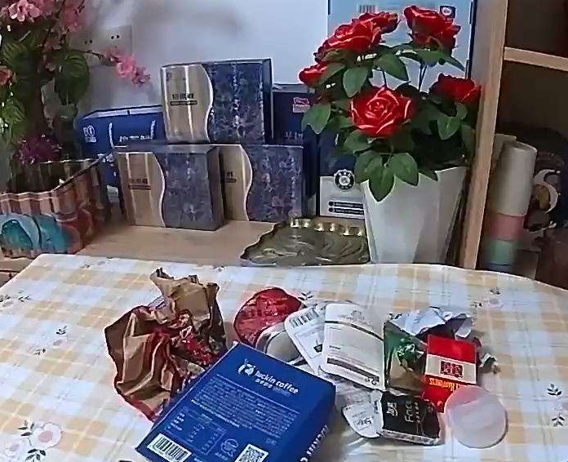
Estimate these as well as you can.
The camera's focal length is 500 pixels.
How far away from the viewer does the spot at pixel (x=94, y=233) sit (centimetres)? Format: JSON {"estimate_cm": 103.5}
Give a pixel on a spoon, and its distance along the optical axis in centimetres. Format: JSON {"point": null, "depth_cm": null}
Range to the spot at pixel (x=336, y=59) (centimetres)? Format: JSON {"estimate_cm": 68.8}
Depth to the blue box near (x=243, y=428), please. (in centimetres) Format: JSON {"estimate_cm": 40.6}
